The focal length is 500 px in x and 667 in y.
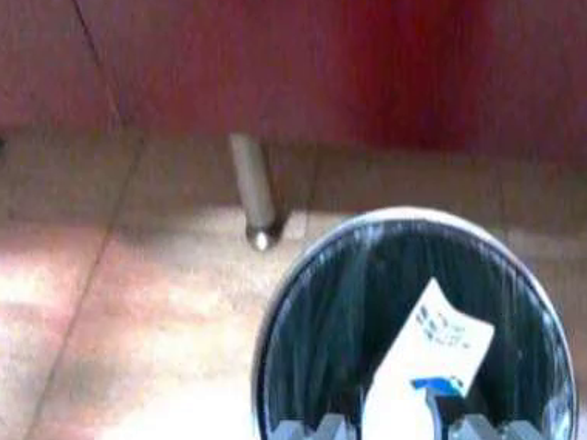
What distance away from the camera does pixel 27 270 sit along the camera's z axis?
81.3cm

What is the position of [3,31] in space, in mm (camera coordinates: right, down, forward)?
(-300, -147, 586)

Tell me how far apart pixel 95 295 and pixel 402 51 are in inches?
20.49

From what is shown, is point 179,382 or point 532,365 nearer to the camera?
point 532,365

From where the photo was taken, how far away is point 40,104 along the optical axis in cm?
64.2

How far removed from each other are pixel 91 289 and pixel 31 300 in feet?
0.274

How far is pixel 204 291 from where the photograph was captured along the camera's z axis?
2.471ft

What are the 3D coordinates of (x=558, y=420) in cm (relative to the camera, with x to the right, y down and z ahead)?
(18.4, 10.5, 32.4)

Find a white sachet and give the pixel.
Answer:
[424,369]

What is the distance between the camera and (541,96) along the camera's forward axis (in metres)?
0.502

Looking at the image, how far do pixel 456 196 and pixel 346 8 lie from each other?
0.382 meters

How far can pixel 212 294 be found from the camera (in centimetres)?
74.9

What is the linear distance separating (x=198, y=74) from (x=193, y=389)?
304 mm

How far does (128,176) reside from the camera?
88.9cm

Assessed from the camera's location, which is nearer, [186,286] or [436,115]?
[436,115]

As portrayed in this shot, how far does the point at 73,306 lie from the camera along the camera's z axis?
76.9 centimetres

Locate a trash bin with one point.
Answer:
(320, 332)

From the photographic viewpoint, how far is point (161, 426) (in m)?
0.657

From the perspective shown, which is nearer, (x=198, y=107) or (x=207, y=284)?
(x=198, y=107)
